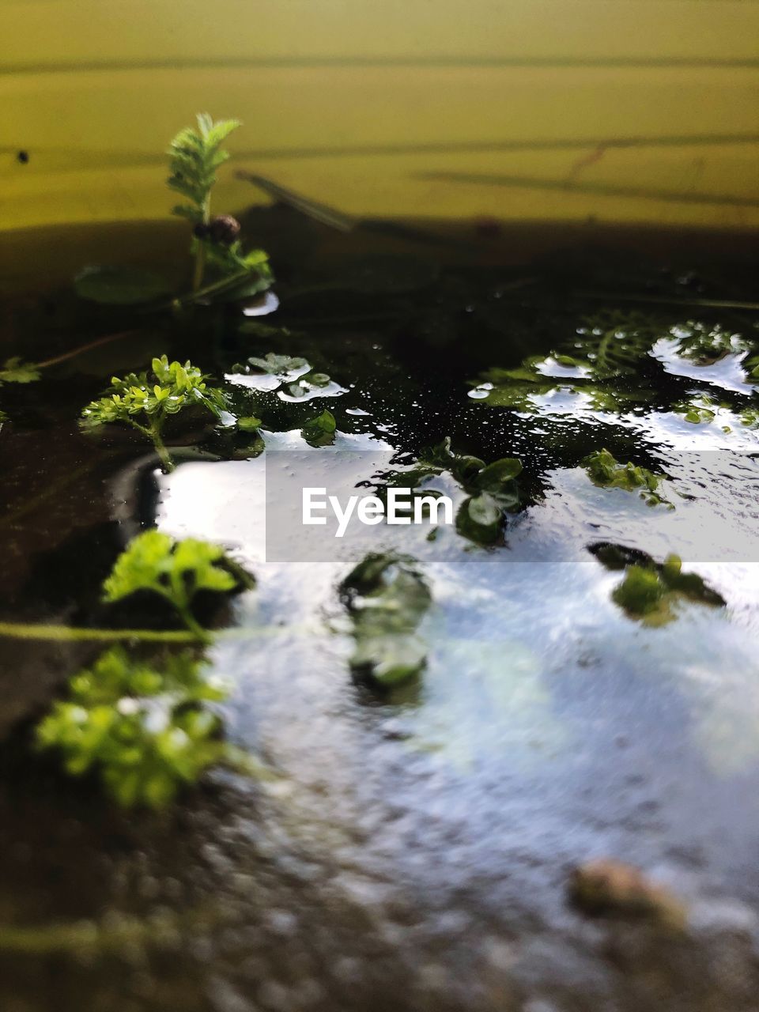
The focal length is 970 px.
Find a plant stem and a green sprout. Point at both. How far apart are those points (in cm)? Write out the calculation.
Plant stem: at (84, 348), depth ≈ 24.9 cm
Green sprout: at (205, 235), depth ≈ 26.0 cm
Offset in the image plane ≈ 4.3 cm
Depth offset = 26.0 - 24.9 = 1.1 cm
Distance = sqrt(offset in the image plane^2 + depth offset^2) = sqrt(4.3^2 + 1.1^2) = 4.4 cm
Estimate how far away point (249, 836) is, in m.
0.15
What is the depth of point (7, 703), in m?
0.16
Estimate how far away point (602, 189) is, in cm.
31.6
